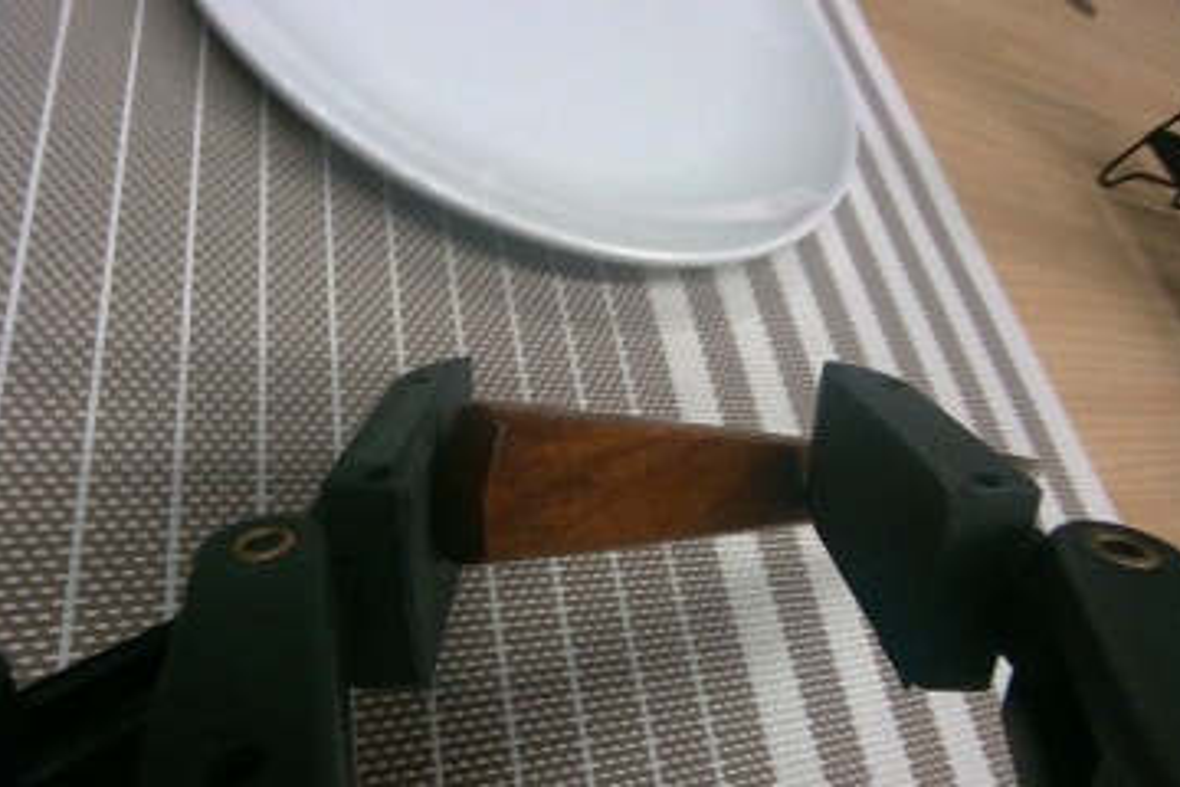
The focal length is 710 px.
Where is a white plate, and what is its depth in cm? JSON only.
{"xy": [630, 126], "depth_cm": 20.3}
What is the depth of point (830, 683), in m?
0.148
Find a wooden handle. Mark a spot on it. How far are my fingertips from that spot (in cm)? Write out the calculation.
Where the fingertips would meet: at (640, 441), depth ≈ 11.4 cm
Wooden handle: at (529, 513), depth ≈ 9.0 cm
Ahead = object depth - fingertip depth = 9.0 - 11.4 = -2.4 cm
Right of the fingertips ≈ -1.6 cm
Down from the fingertips ≈ 0.8 cm
Distance = √(ahead² + right² + down²) = √((-2.4)² + (-1.6)² + 0.8²) = 3.0 cm
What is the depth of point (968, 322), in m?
0.232
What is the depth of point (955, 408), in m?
0.208
